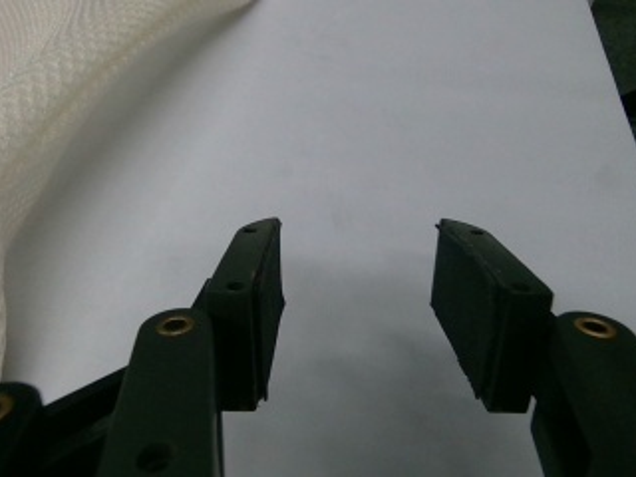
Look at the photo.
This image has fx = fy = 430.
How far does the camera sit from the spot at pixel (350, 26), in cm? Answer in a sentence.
Relative to the camera, the spot at pixel (350, 26) sits at a depth of 22.5 centimetres.
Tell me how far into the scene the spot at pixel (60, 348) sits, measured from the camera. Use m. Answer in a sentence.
The camera sees the spot at pixel (60, 348) at a depth of 0.129 metres.
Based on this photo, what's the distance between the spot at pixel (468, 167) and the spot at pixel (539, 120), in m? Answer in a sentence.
The estimated distance from the spot at pixel (539, 120) to the spot at pixel (468, 167) is 0.042 metres.
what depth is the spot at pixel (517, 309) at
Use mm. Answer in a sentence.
The range from the camera to the spot at pixel (517, 309) is 73 millimetres.
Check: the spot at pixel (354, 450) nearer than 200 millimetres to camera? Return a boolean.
True
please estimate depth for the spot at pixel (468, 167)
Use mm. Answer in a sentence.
The distance between the lens and the spot at pixel (468, 167) is 161 millimetres.
